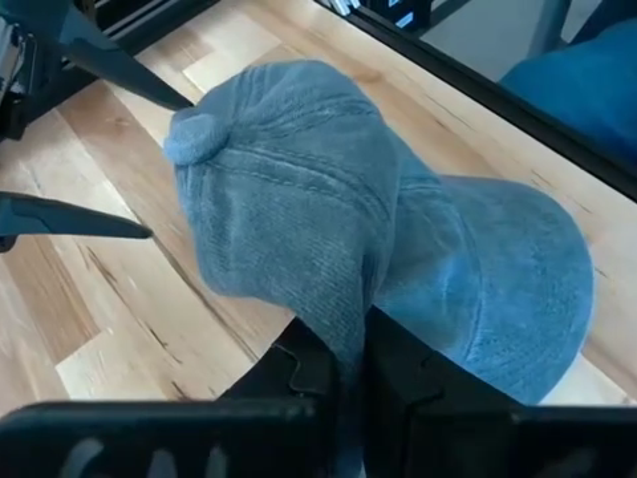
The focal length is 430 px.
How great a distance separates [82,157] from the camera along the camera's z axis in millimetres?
325

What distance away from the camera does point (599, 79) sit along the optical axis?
0.522m

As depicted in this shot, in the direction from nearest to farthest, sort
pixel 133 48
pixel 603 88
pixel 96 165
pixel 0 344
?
1. pixel 0 344
2. pixel 96 165
3. pixel 133 48
4. pixel 603 88

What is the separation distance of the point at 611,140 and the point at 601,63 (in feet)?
0.376

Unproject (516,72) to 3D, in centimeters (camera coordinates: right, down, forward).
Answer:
(26.2, -22.0, 57.2)

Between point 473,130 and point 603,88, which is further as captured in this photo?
point 603,88

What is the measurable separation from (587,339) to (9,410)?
1.061 feet

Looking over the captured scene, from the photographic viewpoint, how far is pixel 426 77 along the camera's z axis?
1.054ft

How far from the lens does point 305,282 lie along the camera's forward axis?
84mm

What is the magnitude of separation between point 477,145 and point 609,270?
0.355 feet

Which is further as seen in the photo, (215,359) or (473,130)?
(473,130)

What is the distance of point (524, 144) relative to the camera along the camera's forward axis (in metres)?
0.283

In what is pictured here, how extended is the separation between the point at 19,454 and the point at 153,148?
31.5 cm

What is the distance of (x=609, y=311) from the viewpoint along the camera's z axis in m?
0.228

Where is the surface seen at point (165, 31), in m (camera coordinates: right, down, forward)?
(-0.139, -0.187, 0.384)

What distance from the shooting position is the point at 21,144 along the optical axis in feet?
1.116

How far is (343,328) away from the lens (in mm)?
82
